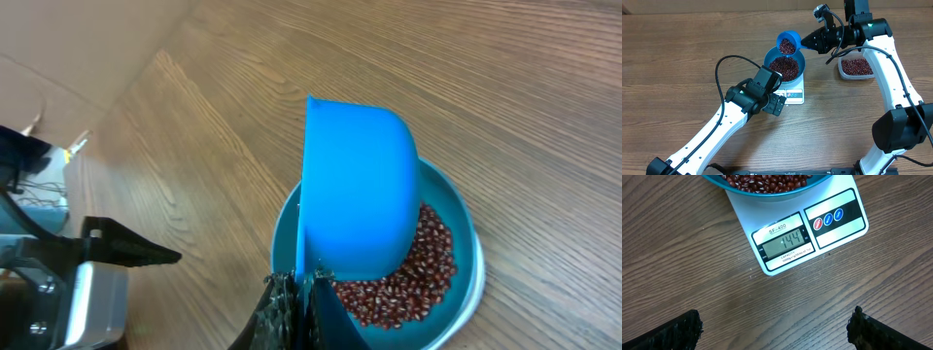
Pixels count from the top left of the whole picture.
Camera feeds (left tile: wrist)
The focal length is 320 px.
From this vantage point, how far off is pixel (x=458, y=84)? Report lengths in mm. 366 mm or so.
When you look at this picture and think about how far things are from the camera, which would you say is nearer, pixel (x=118, y=192) or the scoop located at (x=359, y=185)? Looks like the scoop located at (x=359, y=185).
What's the distance between pixel (x=118, y=192) and the scoop located at (x=359, y=185)? Report lengths in mm. They're about 697 mm apart.
Now find how far pixel (x=510, y=58) is from pixel (x=210, y=261). Report lengths in mm. About 460 mm apart.
I'd like to know which is nearer the camera: pixel (x=526, y=315) or pixel (x=120, y=209). Closer: pixel (x=526, y=315)
Give me the depth of pixel (x=510, y=58). Report lengths in mm. About 346 mm.
Could you work out the distance between pixel (x=526, y=315) and pixel (x=528, y=63)? Report lengths in mm. Roughly 255 mm.
Is the camera more than 430 mm away from pixel (x=528, y=63)? True or false? False
